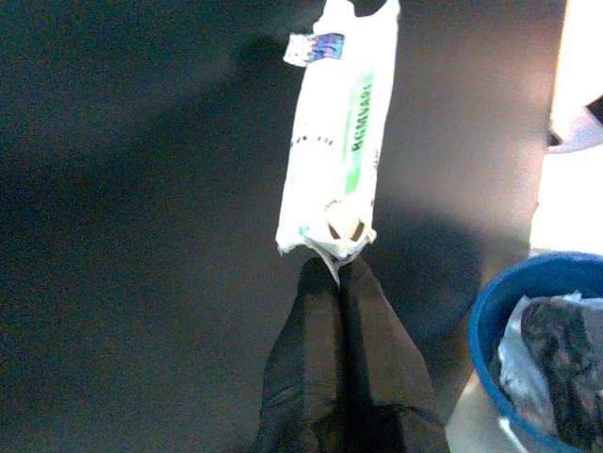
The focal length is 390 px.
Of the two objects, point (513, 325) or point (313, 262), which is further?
point (513, 325)

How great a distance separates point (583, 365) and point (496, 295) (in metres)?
0.14

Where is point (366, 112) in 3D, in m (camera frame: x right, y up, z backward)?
(0.020, 0.036, -0.122)

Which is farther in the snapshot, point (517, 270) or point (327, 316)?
point (517, 270)

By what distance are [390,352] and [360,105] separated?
3.40 inches

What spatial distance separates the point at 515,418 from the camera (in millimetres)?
478

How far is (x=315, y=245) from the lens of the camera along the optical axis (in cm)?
9.0

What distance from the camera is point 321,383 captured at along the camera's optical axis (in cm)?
6.1

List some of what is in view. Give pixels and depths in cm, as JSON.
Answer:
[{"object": "white wrapper", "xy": [337, 141], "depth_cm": 11.5}]

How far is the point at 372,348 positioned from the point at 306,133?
0.235ft

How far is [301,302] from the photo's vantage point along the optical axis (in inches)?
2.98

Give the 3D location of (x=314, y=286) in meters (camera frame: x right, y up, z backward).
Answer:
(0.002, -0.013, -0.080)

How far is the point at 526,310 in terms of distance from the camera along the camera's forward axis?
1.954 ft

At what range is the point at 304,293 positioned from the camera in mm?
79

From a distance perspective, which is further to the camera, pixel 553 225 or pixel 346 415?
pixel 553 225

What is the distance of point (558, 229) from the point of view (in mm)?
867

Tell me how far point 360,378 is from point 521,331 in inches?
25.43

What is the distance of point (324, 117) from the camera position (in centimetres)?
12.0
